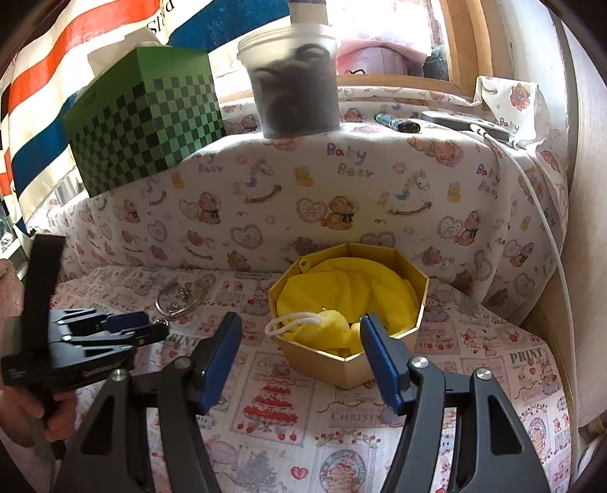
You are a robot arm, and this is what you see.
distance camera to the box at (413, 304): 16.0 cm.
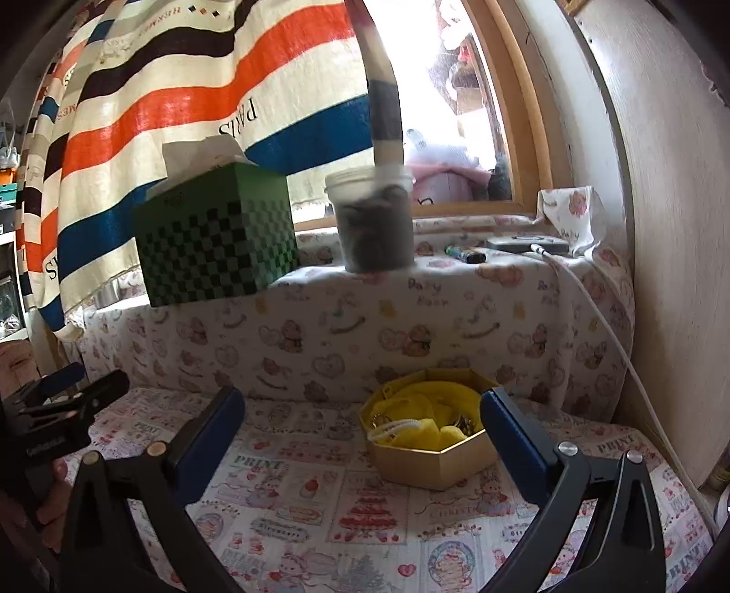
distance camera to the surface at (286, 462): 21.7 cm.
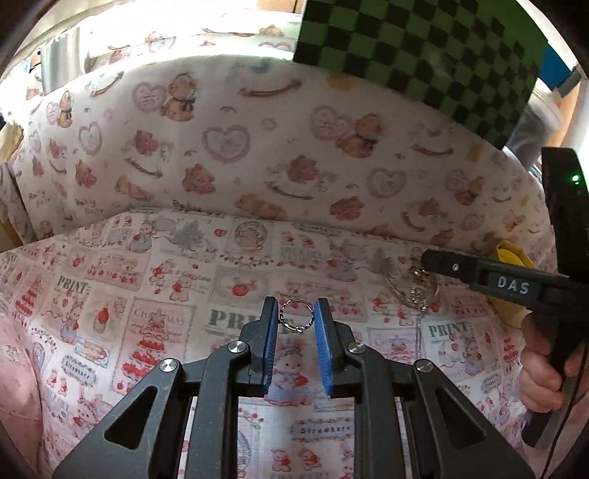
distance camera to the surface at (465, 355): 14.4 cm.
